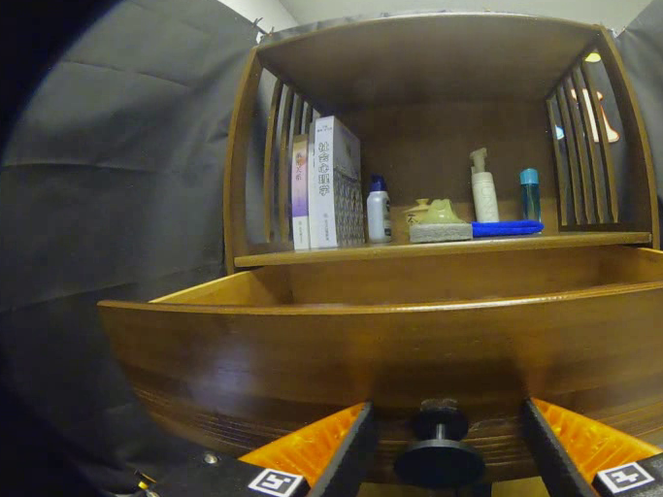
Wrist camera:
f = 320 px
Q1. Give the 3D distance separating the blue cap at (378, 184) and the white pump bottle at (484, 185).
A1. The white pump bottle at (484, 185) lies at a distance from the blue cap at (378, 184) of about 197 mm.

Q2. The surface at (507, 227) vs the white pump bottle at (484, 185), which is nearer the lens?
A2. For the surface at (507, 227) versus the white pump bottle at (484, 185), closer to the camera is the surface at (507, 227).

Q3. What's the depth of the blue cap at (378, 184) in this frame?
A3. The distance between the camera and the blue cap at (378, 184) comes out to 551 mm.

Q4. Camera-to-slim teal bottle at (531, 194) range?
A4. The slim teal bottle at (531, 194) lies at roughly 485 mm from the camera.

